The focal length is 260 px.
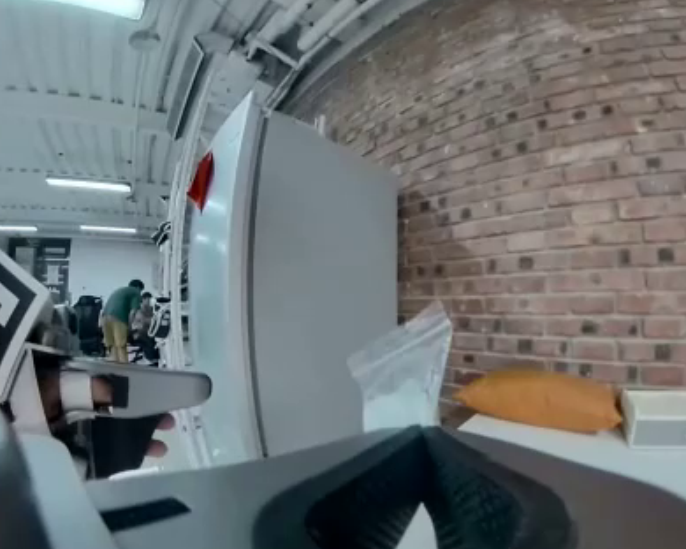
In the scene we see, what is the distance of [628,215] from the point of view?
1.274 feet

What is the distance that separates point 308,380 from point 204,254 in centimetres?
41.8

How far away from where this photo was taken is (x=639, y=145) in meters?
0.358

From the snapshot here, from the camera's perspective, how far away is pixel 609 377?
1.300ft

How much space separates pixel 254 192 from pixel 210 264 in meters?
0.204

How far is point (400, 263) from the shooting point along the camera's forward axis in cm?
97.7

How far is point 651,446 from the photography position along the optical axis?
0.207 metres

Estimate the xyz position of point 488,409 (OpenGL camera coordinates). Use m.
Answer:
(0.331, -0.326, -0.514)

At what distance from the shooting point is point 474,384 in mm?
556

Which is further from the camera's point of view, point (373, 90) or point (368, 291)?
point (373, 90)

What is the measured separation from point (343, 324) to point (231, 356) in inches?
12.16

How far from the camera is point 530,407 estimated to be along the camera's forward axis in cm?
43.1

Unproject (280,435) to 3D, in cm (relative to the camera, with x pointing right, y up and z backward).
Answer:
(-16.6, -37.2, -58.3)

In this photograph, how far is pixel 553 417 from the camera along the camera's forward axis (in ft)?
1.270

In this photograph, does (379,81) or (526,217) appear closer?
(526,217)

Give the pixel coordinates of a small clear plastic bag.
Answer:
(398, 370)

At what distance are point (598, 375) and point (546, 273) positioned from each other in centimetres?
30.9

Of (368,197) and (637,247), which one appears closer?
(637,247)
